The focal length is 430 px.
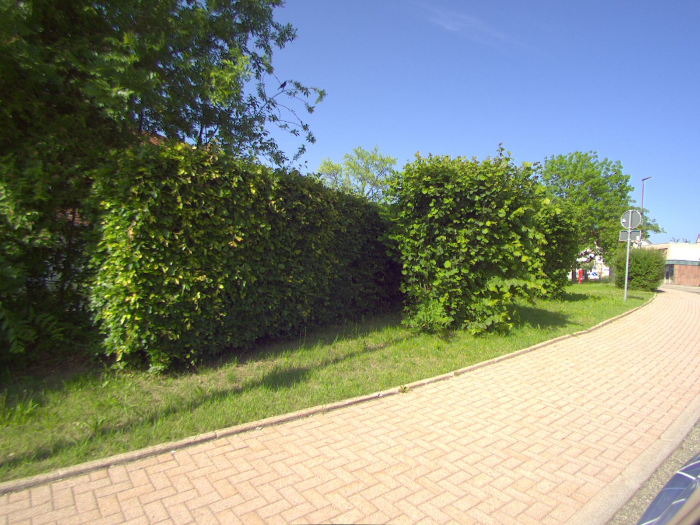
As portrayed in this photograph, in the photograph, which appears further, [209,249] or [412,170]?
[412,170]

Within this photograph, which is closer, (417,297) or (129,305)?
(129,305)

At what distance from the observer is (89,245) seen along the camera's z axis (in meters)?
4.62

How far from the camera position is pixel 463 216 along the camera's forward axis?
7167 mm

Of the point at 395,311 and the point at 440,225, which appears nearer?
the point at 440,225

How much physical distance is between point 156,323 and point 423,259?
4459 millimetres

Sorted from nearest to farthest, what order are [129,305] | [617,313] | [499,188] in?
[129,305] < [499,188] < [617,313]

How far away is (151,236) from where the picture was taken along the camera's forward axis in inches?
171

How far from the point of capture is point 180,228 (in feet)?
14.9

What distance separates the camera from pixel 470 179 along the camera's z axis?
22.5 ft

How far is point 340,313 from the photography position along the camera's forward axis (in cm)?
788

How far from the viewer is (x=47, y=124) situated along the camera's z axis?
4.64 metres

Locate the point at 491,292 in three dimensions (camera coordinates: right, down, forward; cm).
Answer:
(242, 48, 745)

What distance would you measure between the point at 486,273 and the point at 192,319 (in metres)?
4.95

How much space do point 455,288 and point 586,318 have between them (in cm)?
467

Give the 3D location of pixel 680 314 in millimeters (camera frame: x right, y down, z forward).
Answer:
(9191, 1390, 12268)

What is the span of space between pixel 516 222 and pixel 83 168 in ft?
21.1

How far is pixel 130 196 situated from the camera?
420cm

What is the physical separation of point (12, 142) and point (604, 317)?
11178mm

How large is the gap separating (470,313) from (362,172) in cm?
4640

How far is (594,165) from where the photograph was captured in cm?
3686

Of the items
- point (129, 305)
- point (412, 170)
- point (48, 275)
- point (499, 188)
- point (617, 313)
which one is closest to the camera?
point (129, 305)

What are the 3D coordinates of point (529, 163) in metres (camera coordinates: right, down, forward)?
(3.24, -1.72, 7.89)
